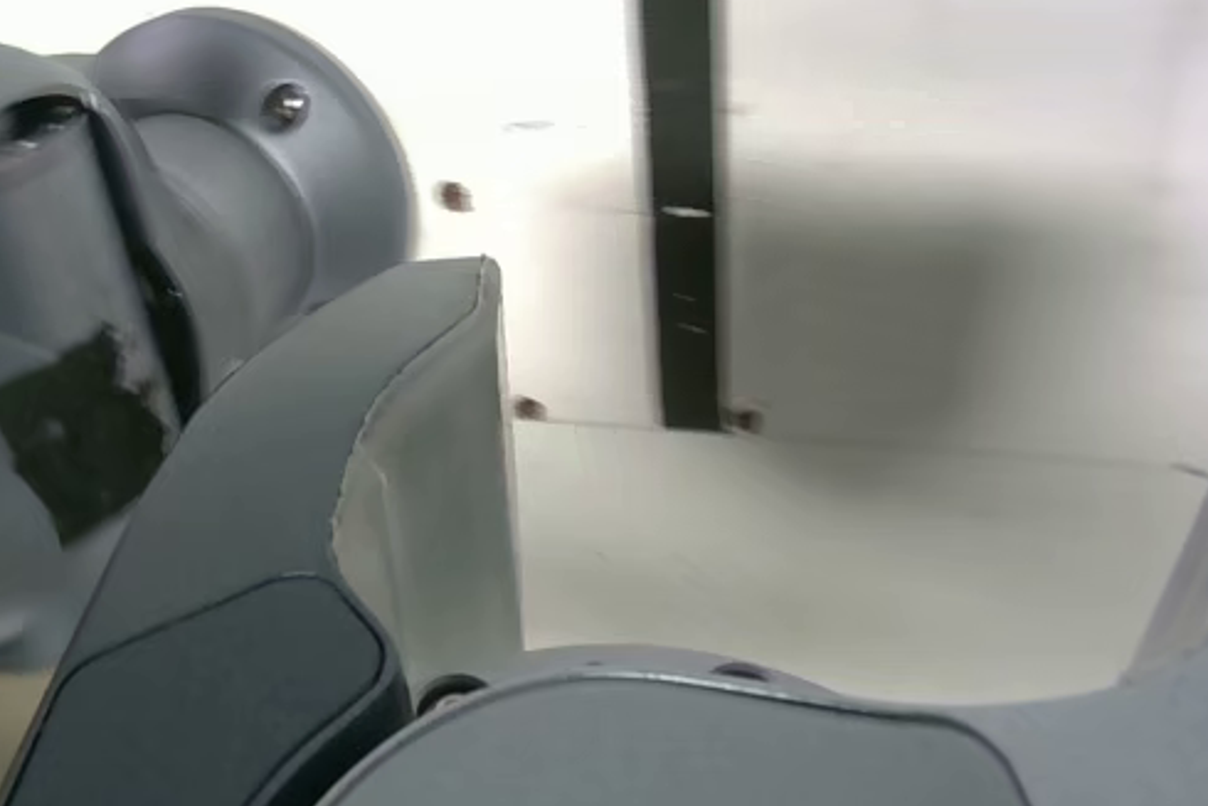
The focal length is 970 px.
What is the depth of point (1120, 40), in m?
0.199
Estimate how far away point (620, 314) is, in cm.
26.7
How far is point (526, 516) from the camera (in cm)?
31.8
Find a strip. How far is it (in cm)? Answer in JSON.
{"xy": [681, 134], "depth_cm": 23.6}
